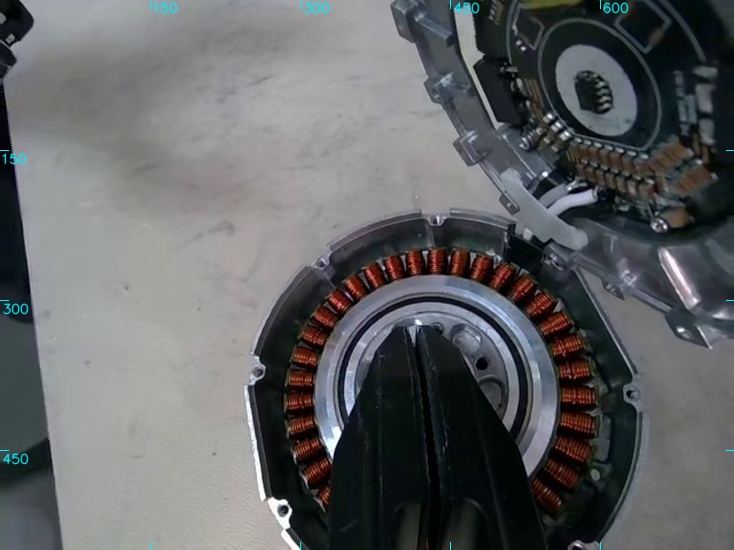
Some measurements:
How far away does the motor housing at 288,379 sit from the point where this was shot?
Depth: 106mm.

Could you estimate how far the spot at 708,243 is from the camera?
68mm or so.

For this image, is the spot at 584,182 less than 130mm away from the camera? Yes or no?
yes

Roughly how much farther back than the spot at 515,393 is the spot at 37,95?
That's about 151mm.

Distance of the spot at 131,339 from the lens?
Roughly 164mm.

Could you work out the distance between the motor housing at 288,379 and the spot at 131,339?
Estimated: 88mm.

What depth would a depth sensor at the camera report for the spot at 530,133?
About 91mm.

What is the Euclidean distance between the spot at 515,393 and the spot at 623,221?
Looks like 44mm.

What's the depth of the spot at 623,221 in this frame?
Estimated at 84mm.

